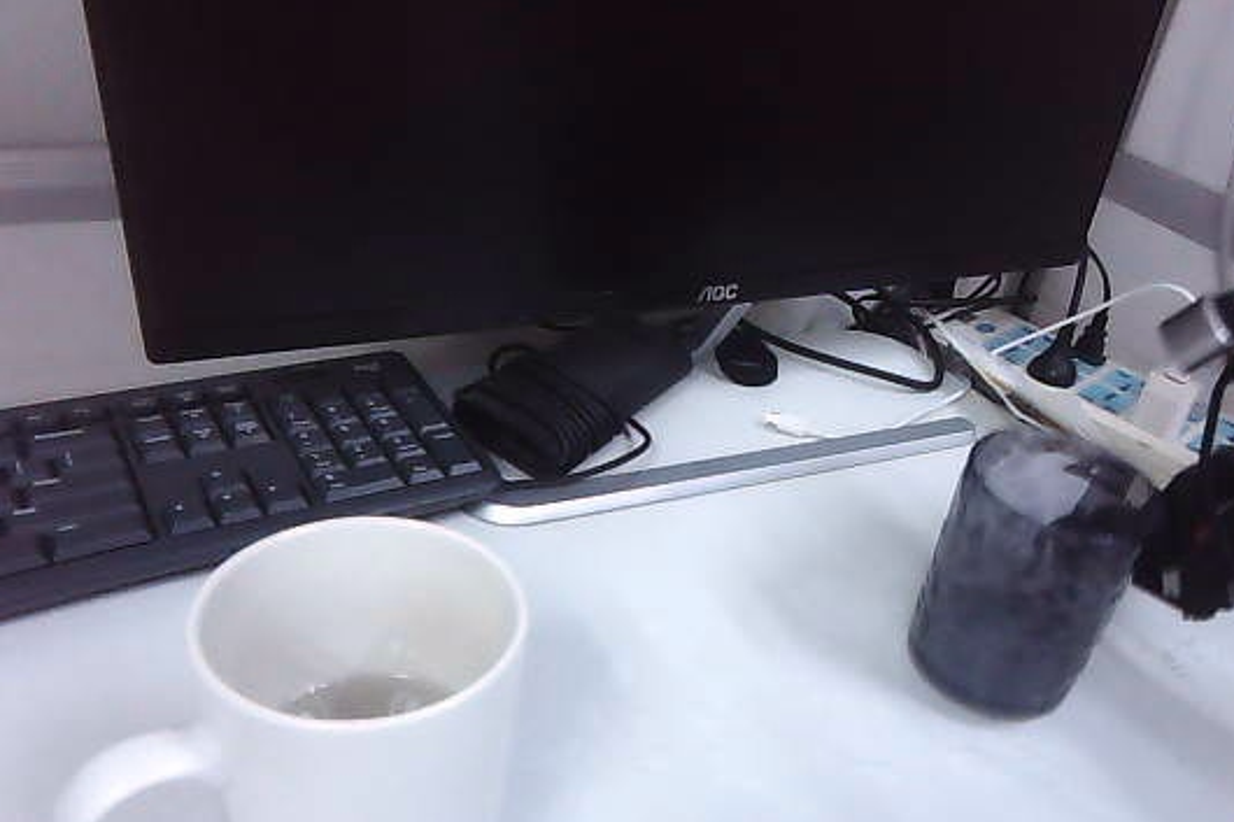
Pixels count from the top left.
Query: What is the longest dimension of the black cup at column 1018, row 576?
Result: 4.7 inches
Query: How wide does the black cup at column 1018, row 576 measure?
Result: 2.8 inches
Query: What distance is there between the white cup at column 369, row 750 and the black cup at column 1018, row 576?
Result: 9.9 inches
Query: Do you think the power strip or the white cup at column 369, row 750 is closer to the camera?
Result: The white cup
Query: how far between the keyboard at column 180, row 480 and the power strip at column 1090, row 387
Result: 24.0 inches
